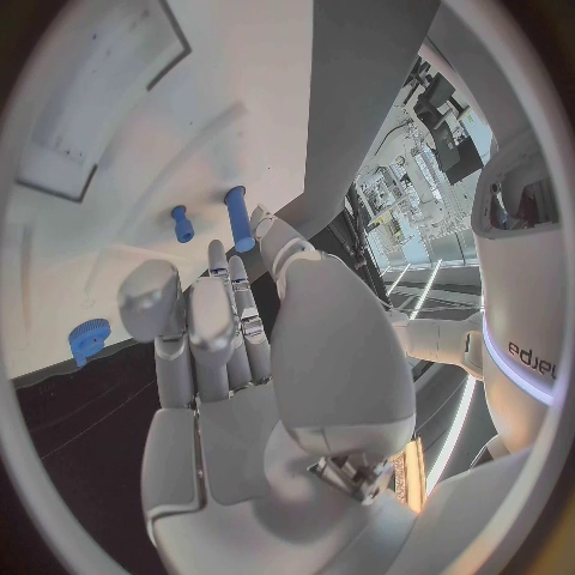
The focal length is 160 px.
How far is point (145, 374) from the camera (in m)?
0.598
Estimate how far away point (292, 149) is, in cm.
13.5
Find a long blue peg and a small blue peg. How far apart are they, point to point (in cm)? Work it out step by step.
Long blue peg: pixel (238, 218), depth ~ 12.2 cm
Small blue peg: pixel (182, 221), depth ~ 10.0 cm
Offset across the image ~ 3.8 cm
Depth offset = 12.2 - 10.0 = 2.2 cm
Straight-line distance = sqrt(offset across the image**2 + depth offset**2) = sqrt(3.8**2 + 2.2**2) = 4.4 cm
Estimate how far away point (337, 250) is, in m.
0.671
